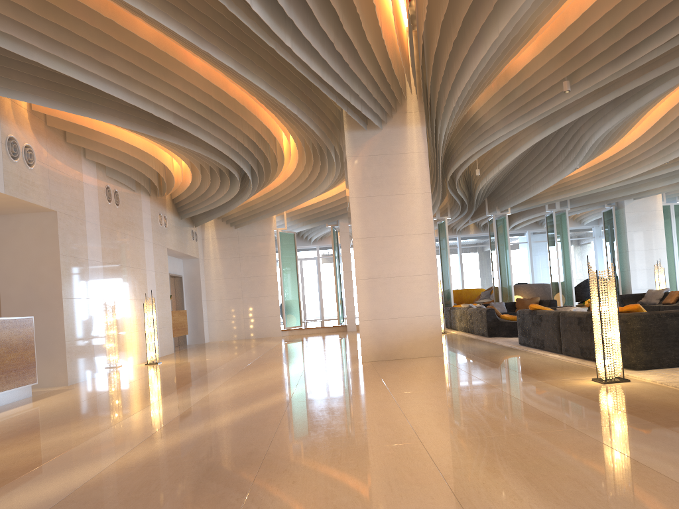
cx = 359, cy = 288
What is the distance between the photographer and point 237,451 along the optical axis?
3860 millimetres

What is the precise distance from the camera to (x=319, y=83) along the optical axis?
23.2 ft

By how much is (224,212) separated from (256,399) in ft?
34.0

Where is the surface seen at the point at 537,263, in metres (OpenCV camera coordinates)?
(8.02, -1.13, 26.57)

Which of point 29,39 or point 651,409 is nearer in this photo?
point 651,409

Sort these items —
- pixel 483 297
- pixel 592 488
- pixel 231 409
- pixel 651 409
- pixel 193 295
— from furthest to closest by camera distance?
pixel 483 297, pixel 193 295, pixel 231 409, pixel 651 409, pixel 592 488

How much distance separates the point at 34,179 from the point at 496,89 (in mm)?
6771

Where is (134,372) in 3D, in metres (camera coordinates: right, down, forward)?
(-3.86, 1.44, 10.10)

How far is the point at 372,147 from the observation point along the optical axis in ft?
29.4

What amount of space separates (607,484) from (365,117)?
709 cm

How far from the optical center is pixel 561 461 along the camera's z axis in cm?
310

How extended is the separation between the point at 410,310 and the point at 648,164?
8.19 metres

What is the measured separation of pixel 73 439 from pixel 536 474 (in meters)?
3.61

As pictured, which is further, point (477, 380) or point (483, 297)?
point (483, 297)

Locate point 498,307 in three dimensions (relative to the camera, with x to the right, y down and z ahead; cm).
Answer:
(370, 52, 1570)

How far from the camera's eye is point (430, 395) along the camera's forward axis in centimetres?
544

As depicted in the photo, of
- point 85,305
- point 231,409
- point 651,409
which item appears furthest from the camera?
point 85,305

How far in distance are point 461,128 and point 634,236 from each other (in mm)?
10763

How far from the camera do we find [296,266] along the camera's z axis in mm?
19576

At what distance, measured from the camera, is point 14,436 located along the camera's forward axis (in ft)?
16.4

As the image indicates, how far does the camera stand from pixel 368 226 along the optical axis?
8.93 m

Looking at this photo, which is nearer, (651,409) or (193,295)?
(651,409)

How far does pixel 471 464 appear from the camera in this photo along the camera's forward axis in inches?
125
